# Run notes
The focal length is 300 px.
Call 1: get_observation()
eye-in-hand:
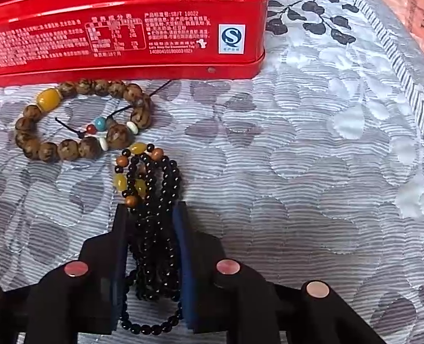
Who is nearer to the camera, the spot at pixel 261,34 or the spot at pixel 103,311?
the spot at pixel 103,311
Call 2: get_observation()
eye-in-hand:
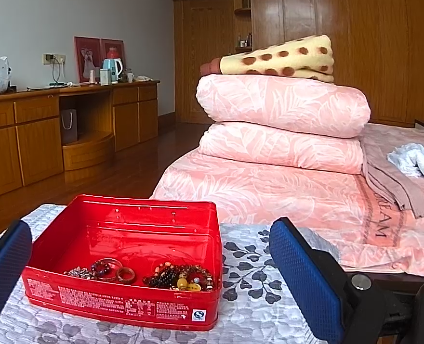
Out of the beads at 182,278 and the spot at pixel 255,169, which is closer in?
the beads at 182,278
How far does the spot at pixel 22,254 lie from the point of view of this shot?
around 9 cm
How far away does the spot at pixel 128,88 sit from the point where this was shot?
around 252 cm
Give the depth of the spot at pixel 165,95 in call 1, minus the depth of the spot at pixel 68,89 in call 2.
-165 cm
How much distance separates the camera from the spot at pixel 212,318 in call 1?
around 7 cm
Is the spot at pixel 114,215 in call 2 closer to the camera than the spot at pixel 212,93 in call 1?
nope
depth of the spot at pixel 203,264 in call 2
around 45 cm
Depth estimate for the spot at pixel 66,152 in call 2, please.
around 191 cm
